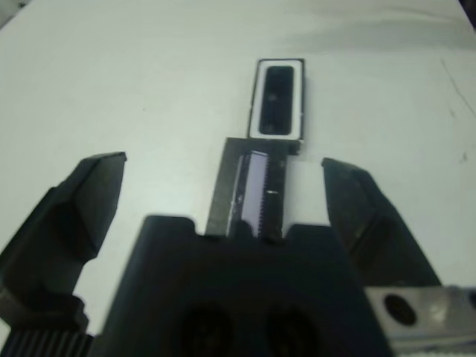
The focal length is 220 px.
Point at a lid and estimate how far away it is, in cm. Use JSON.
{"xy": [253, 195], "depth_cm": 16.5}
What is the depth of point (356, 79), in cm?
23.7
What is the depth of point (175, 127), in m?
0.24
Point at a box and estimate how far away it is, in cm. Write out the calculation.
Location: (259, 100)
Opposite edges: (252, 105), (304, 106)
Size in pixels = √((304 - 252)² + (106 - 105)²) = 52 px
Physical size ≈ 4.8 cm
Distance from the camera = focal length × physical size / size in pixels = 220 × 4.8 / 52 = 20.3 cm
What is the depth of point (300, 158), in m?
0.20
